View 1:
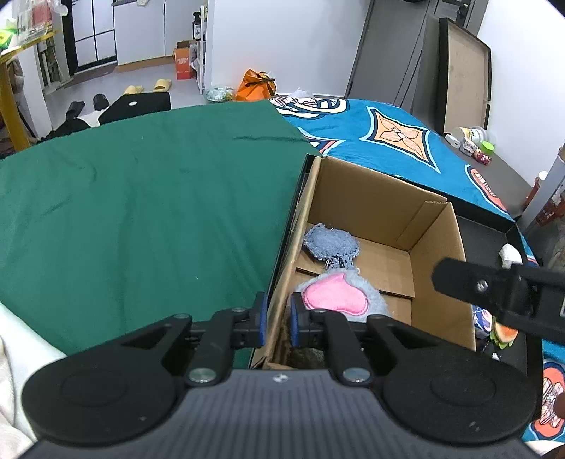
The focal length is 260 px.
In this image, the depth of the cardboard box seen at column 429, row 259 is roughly 23.2 cm.
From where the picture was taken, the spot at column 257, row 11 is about 93.4 cm away.
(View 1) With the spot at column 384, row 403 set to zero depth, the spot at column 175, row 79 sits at 151.0 cm.
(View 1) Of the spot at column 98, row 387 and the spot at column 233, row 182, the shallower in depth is the spot at column 98, row 387.
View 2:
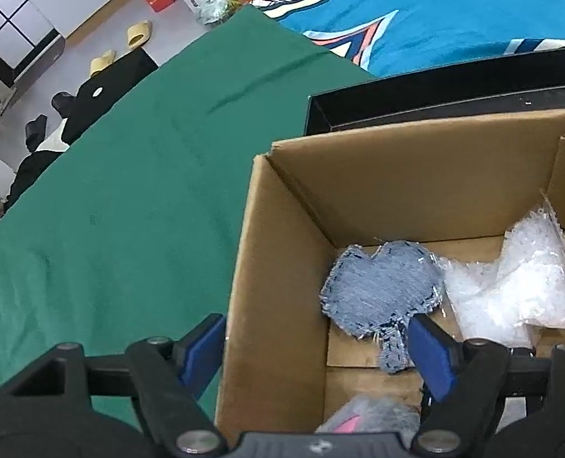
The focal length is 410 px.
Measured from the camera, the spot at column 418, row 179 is 15.7 cm away.
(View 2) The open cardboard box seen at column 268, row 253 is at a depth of 15.5 cm.
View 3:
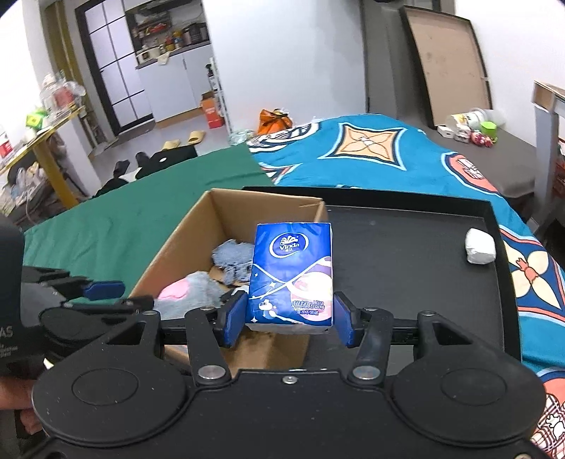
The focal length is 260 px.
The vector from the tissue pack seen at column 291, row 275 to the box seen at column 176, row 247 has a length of 17.2 cm.
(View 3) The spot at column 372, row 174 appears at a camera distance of 44.2 cm.
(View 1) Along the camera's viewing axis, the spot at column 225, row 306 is 23.4 cm out.
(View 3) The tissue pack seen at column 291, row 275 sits 12.9 cm from the camera.
